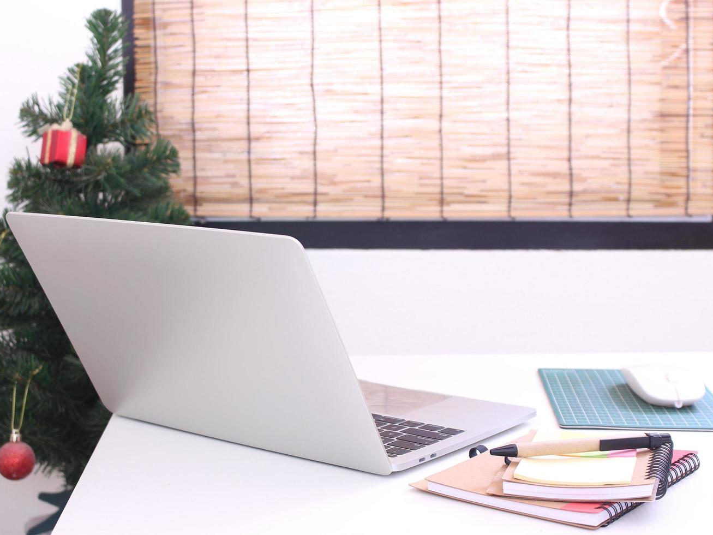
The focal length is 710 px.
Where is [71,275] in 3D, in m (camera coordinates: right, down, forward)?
(-0.32, 0.01, 0.79)

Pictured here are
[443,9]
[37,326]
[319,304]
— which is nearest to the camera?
[319,304]

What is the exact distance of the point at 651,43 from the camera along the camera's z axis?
1.93 meters

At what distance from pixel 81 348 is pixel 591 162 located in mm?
1506

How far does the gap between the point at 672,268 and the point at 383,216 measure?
804 millimetres

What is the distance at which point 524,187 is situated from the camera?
6.45 ft

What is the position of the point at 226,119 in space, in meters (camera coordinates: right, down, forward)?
(-0.36, -0.40, 1.95)

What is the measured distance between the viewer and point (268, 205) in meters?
1.97

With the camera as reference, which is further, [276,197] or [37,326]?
[276,197]

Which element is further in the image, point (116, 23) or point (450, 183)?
point (450, 183)

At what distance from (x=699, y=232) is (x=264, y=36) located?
1.30 meters

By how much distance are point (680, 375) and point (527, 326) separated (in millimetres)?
1020

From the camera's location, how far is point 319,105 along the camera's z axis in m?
1.94

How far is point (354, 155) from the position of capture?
1.96 metres

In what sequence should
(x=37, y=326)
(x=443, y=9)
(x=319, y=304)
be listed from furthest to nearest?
1. (x=443, y=9)
2. (x=37, y=326)
3. (x=319, y=304)

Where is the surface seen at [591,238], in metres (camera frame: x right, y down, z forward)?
(0.65, -0.08, 1.98)

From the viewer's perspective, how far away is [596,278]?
197 centimetres

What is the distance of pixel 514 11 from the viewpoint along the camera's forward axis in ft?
6.28

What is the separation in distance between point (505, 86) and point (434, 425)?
132 centimetres

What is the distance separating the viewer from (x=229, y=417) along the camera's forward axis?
0.78 meters

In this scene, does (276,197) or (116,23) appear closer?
(116,23)

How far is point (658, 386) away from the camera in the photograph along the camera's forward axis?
3.14 ft

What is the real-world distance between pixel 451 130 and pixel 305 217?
0.47m
